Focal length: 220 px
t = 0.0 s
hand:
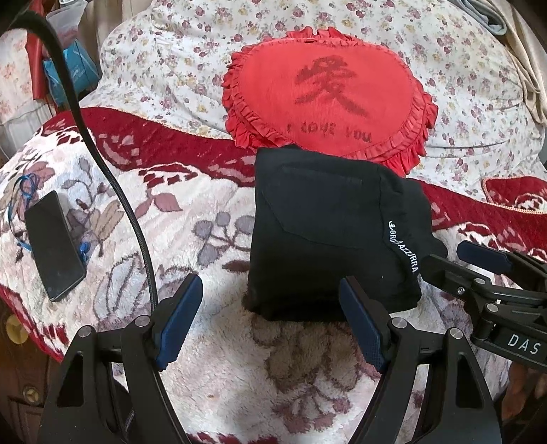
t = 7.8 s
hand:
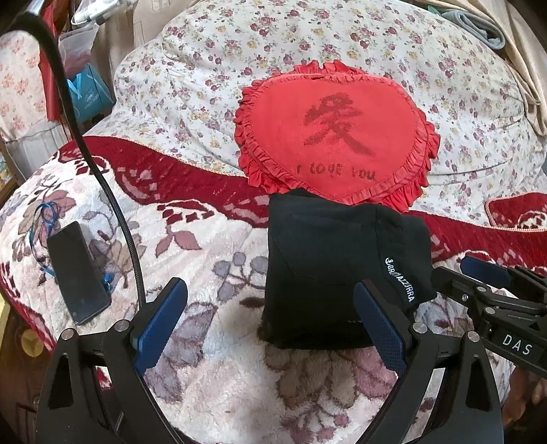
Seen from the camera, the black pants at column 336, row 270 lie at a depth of 8 inches.
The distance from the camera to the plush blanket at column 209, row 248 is 11 inches.
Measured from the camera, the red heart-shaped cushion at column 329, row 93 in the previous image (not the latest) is 12 inches away.
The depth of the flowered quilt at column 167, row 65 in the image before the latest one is 16 inches.
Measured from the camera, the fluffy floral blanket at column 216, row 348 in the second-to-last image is 6 inches away.
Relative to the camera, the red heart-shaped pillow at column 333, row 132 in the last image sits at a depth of 13 inches.
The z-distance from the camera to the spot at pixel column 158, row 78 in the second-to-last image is 16 inches.
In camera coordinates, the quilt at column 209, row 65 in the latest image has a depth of 19 inches.
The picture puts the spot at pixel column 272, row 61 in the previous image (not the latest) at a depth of 12 inches.
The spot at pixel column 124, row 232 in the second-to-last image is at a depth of 9 inches.
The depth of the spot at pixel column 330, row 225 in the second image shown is 9 inches.
